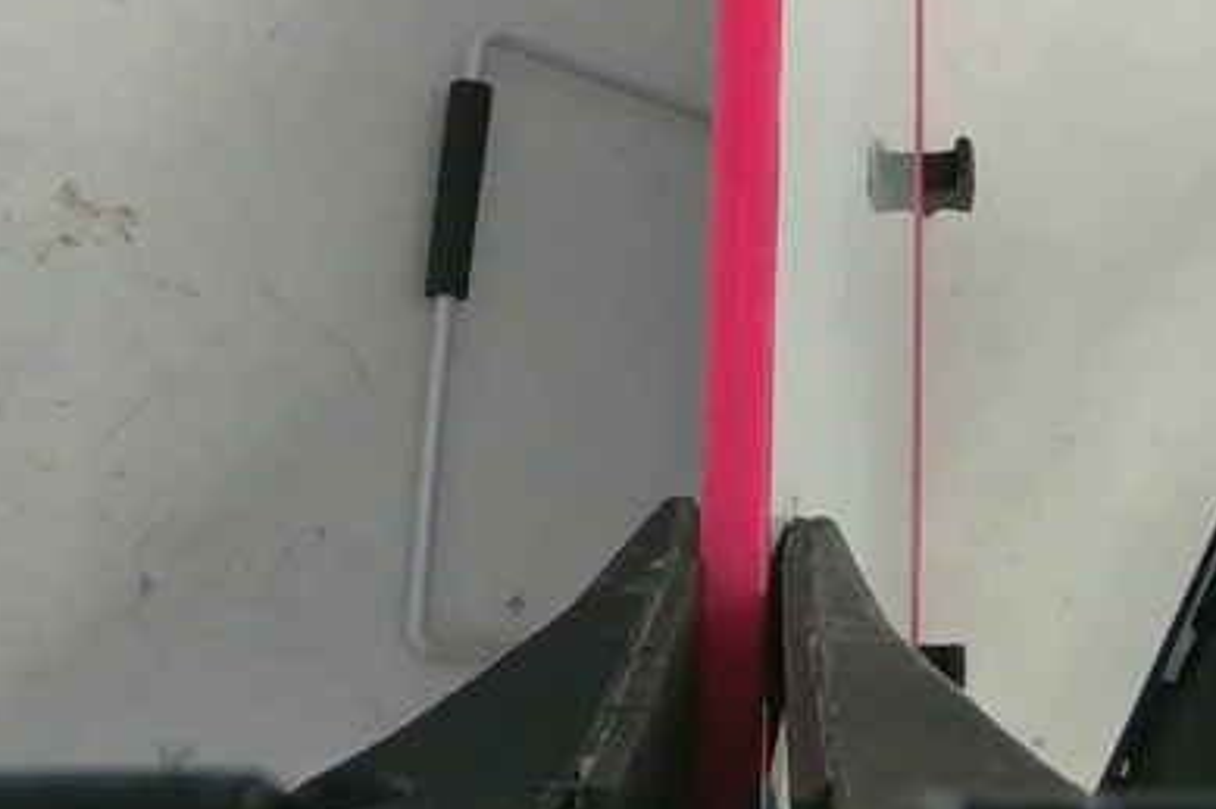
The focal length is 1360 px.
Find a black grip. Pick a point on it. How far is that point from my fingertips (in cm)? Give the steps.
Where the fingertips would meet: pixel (745, 542), depth ≈ 14.9 cm
Black grip: pixel (464, 123), depth ≈ 32.9 cm
Ahead = object depth - fingertip depth = 32.9 - 14.9 = 18.0 cm
Right of the fingertips ≈ -7.5 cm
Down from the fingertips ≈ -8.1 cm
Distance = √(ahead² + right² + down²) = √(18.0² + (-7.5)² + (-8.1)²) = 21.1 cm
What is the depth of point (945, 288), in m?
0.452
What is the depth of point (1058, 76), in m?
0.511
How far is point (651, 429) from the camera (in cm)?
36.3
